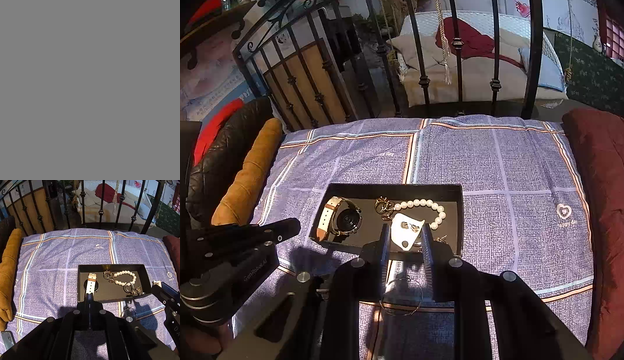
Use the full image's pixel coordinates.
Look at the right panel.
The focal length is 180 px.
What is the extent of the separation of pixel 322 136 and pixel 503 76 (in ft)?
3.413

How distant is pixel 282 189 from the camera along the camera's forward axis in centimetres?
33.7

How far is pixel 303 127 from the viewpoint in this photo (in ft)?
2.783

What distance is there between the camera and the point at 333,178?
1.074ft

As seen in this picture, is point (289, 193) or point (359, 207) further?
point (289, 193)

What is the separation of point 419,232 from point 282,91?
932 millimetres

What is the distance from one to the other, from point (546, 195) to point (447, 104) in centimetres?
91.1

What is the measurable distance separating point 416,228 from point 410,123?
31.8 cm

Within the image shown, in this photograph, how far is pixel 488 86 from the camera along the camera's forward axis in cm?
82.0

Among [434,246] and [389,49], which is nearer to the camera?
[434,246]

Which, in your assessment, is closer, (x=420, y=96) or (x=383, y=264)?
(x=383, y=264)

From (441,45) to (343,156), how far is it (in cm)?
120.9

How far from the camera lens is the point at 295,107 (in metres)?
0.738

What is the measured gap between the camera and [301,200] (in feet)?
1.007

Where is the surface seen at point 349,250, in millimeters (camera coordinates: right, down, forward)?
(-68, 92, 216)

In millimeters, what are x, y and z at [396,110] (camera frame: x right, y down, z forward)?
(-19, -257, 628)

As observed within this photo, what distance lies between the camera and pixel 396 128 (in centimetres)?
39.1

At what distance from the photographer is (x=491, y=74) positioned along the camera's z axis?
2.713ft

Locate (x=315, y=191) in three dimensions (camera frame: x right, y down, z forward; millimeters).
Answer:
(-164, 23, 313)

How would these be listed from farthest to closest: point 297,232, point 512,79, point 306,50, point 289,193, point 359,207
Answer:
1. point 512,79
2. point 306,50
3. point 289,193
4. point 359,207
5. point 297,232

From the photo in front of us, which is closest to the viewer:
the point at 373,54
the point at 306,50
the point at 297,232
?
the point at 297,232

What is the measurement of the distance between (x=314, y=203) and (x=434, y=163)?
0.741 feet

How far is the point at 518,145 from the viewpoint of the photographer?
0.936 ft
